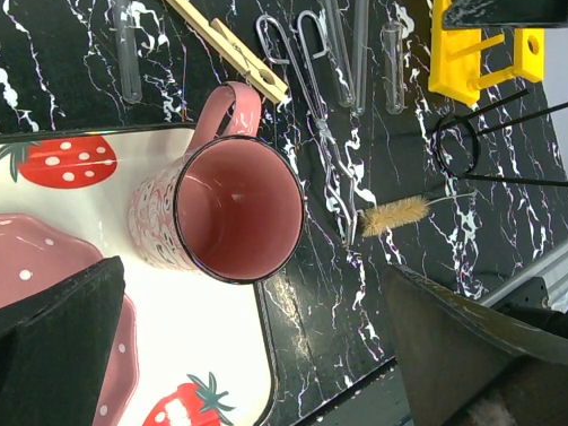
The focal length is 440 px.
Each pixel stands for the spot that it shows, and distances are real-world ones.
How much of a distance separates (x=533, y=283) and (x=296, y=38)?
455mm

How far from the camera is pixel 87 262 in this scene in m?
0.301

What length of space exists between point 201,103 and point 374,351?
30.3cm

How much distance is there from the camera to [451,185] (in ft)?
1.784

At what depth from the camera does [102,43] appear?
33.6cm

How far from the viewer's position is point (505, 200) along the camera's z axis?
0.600m

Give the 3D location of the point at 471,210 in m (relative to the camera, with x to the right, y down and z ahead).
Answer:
(0.234, -0.003, 0.561)

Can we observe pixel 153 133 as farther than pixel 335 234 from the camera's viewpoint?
No

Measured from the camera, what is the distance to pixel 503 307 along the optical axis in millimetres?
569

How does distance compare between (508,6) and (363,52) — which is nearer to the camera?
(508,6)

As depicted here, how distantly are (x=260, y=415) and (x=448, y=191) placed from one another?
0.339 m

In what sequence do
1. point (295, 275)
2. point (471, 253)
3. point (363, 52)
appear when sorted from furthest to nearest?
point (471, 253), point (363, 52), point (295, 275)

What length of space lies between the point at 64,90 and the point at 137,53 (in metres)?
0.066

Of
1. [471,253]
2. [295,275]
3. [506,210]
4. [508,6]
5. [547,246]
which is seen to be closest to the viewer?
[508,6]

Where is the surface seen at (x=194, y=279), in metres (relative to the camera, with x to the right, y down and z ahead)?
(-0.073, 0.055, 0.358)

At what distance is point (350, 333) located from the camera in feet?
1.467

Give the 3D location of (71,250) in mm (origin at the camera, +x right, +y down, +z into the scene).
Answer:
(-147, 26, 297)

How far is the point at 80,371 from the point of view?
0.109 meters

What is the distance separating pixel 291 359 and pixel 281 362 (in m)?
0.011

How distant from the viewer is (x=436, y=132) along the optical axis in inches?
21.09

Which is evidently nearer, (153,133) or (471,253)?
(153,133)

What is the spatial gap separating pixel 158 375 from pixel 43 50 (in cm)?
26.1

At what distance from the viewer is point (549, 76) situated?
0.687m
